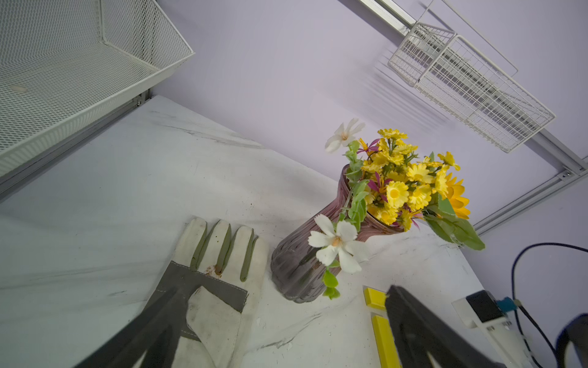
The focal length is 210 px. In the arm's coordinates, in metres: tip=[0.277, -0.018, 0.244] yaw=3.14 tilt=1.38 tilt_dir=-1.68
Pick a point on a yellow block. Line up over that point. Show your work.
Yellow block: at (384, 340)
Where the gripper would land: below the picture
Gap right in the picture ≈ 0.302 m
Gap up in the picture ≈ 0.074 m
Picture right, in the arm's axes = (cos(yaw), sin(yaw)) = (cos(3.14), sin(3.14)) = (-1.000, 0.002)
Picture up, in the arm's axes = (-sin(yaw), cos(yaw)) = (-0.002, -1.000)
Move = gap right × picture right + gap up × picture up = 0.302 × (-1.000, 0.002) + 0.074 × (-0.002, -1.000) = (-0.302, -0.073) m
New position = tip + move = (0.277, -0.018) + (-0.302, -0.073) = (-0.025, -0.091) m
Distance to move = √((-0.302)² + (-0.073)²) = 0.311 m
Already lined up (within 0.02 m)? 0.311 ≥ 0.02, so no
